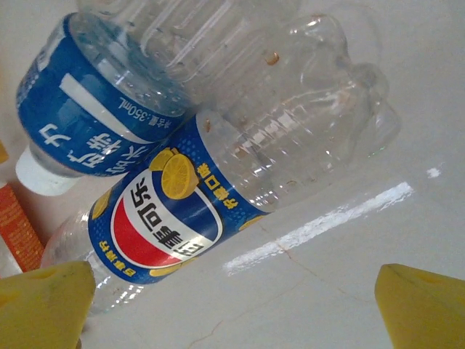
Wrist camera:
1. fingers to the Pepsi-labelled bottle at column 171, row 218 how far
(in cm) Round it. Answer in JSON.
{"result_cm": 4}
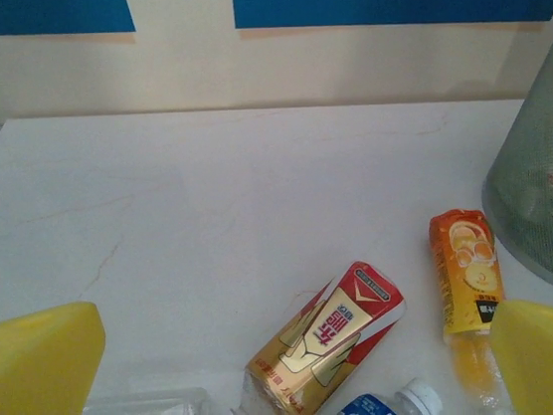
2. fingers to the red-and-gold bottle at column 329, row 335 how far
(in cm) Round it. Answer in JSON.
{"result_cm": 24}
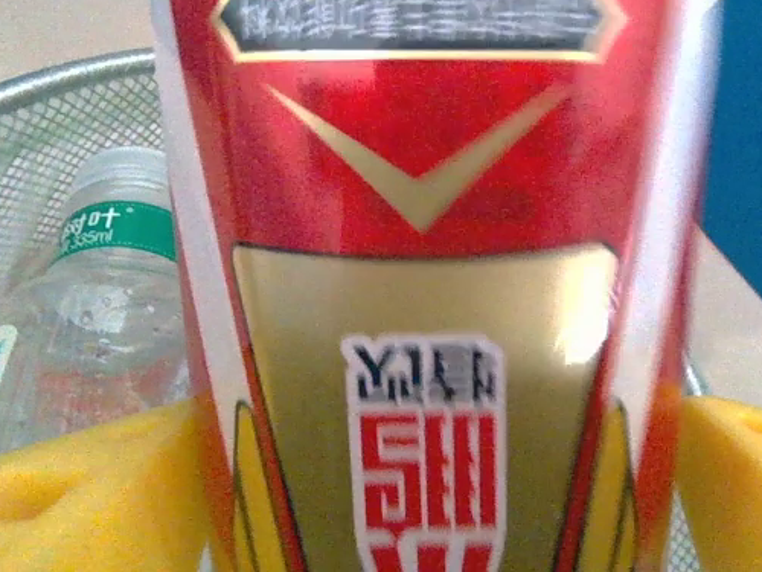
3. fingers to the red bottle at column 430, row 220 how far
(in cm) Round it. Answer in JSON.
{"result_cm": 4}
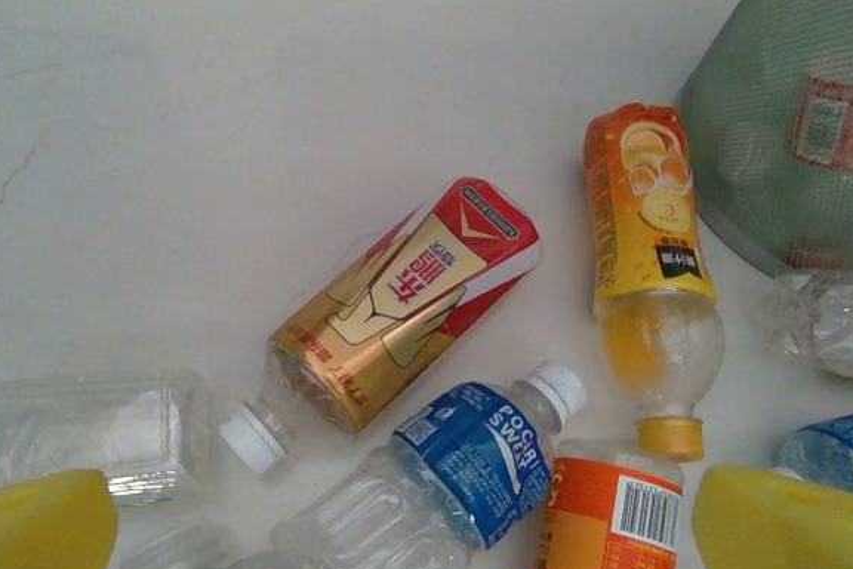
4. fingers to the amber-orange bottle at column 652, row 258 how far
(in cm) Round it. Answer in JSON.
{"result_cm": 25}
